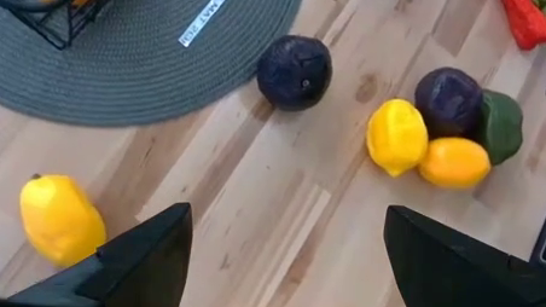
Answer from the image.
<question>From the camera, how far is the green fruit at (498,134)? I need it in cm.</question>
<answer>36.6 cm</answer>
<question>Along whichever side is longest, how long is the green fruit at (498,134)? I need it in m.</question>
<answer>0.068 m</answer>
